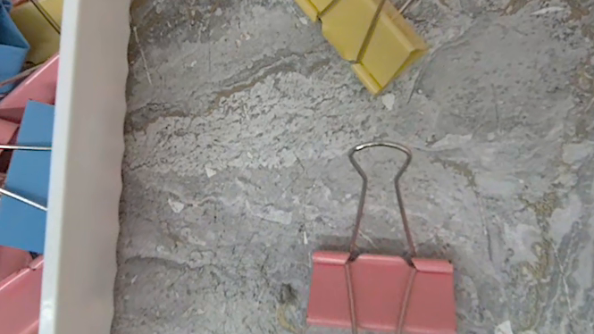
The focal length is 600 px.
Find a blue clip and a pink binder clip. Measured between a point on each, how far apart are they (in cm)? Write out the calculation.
Blue clip: at (20, 226), depth ≈ 21.8 cm
Pink binder clip: at (389, 293), depth ≈ 21.3 cm
Difference in the image plane ≈ 13.5 cm
Depth difference = 21.8 - 21.3 = 0.5 cm
Straight-line distance = √(difference in the image plane² + depth difference²) = √(13.5² + 0.5²) = 13.5 cm
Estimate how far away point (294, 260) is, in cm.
23.6
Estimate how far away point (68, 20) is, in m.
0.199
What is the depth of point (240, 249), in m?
0.241
